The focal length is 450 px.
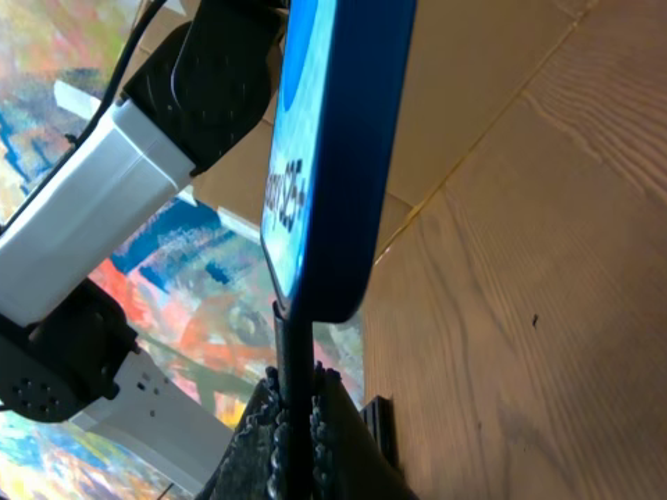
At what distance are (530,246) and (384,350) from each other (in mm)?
282

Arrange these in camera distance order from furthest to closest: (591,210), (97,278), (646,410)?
(97,278)
(591,210)
(646,410)

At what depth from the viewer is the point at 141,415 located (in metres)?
0.345

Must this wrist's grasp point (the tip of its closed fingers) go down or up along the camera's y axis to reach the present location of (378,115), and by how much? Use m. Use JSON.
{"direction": "up", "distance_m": 0.050}

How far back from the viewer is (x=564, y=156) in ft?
1.869

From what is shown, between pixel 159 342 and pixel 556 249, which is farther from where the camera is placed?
pixel 159 342

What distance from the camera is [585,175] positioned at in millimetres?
521

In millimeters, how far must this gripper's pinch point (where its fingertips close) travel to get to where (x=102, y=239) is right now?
206

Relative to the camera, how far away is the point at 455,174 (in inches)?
32.23

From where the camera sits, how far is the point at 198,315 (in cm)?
105.7

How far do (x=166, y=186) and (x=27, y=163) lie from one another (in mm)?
881

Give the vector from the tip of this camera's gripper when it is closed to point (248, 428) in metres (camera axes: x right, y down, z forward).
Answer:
(-0.004, -0.005, -0.020)

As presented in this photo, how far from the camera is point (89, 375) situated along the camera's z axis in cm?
31.7

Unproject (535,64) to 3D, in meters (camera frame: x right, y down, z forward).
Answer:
(0.317, -0.294, 0.743)

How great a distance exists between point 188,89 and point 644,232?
40.2 centimetres

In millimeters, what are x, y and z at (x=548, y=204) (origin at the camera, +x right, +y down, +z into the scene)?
(249, -53, 552)

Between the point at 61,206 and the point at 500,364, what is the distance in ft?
1.424

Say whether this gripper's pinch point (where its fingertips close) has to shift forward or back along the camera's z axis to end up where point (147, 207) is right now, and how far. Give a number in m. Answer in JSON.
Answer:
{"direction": "forward", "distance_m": 0.147}

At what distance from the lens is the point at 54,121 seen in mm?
853

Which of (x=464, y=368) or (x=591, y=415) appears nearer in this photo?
(x=591, y=415)

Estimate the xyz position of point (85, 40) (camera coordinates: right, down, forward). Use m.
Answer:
(-0.459, -0.388, 0.784)

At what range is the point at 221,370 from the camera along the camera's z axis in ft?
3.734

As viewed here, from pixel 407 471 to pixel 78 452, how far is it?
1225 mm

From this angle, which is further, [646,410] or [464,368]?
[464,368]

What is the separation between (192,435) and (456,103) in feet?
2.161

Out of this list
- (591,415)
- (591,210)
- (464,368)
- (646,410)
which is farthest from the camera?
(464,368)

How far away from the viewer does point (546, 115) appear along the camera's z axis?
652mm
